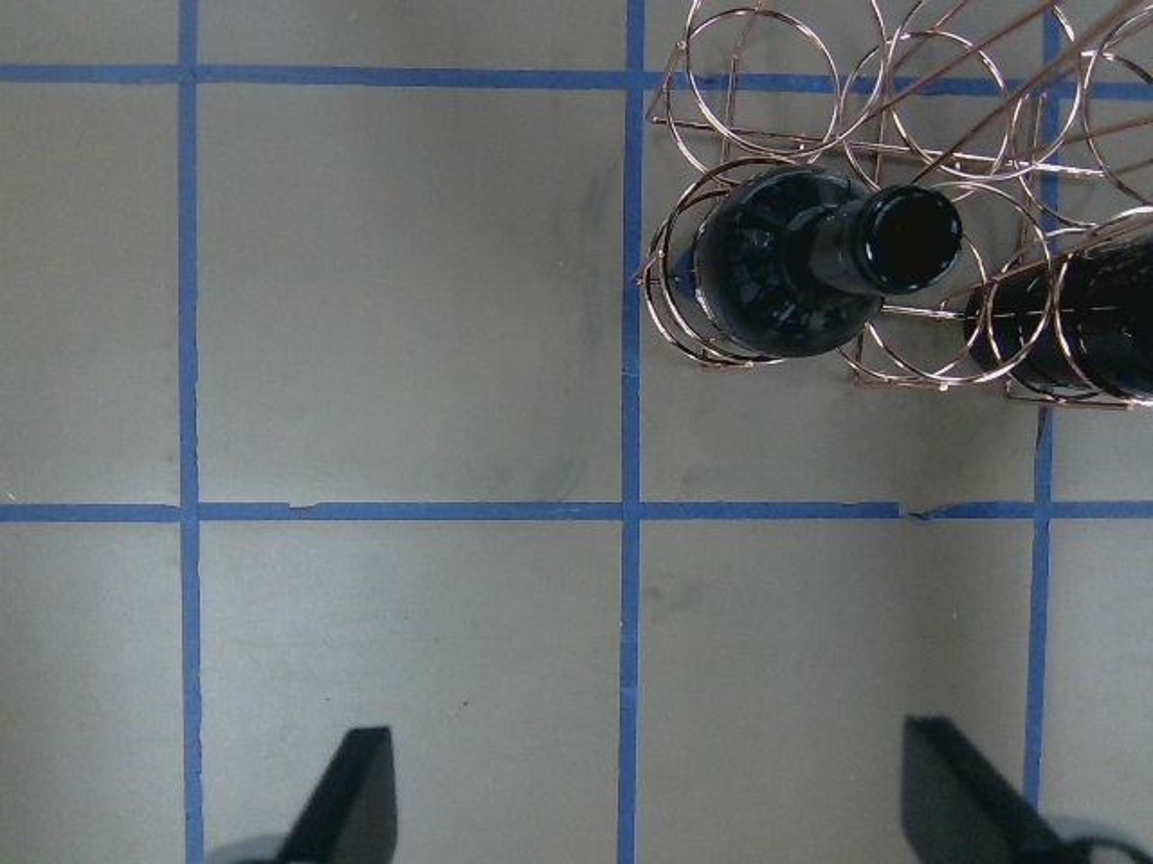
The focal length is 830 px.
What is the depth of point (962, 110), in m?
0.47
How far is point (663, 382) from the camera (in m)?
0.47
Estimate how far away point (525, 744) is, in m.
0.47
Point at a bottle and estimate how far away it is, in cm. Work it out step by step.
Location: (789, 265)
Edges: (762, 174), (866, 323)
Apparent size = sqrt((866 - 762)**2 + (323 - 174)**2) = 182 px
Real size ~ 6.6 cm
Distance = focal length * real size / apparent size = 830 * 6.6 / 182 = 30.1 cm
